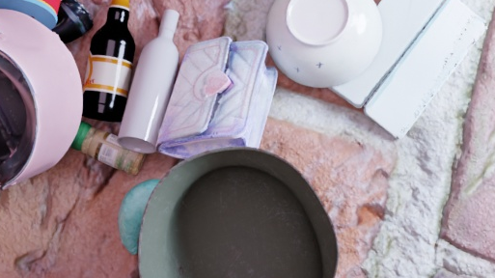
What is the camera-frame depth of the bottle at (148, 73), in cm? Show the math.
Edges: (172, 10), (133, 151)
True size parallel to the image plane: about 19.1 cm
Apparent size = sqrt((172 - 133)^2 + (151 - 10)^2) = 146 px
Focal length: about 890 px
Distance = focal length * true size / apparent size = 890 * 19.1 / 146 = 116.4 cm
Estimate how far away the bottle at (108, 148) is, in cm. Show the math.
Edges: (76, 133), (141, 165)
True size parallel to the image plane: about 9.5 cm
Apparent size = sqrt((141 - 76)^2 + (165 - 133)^2) = 72 px
Distance = focal length * true size / apparent size = 890 * 9.5 / 72 = 117.4 cm
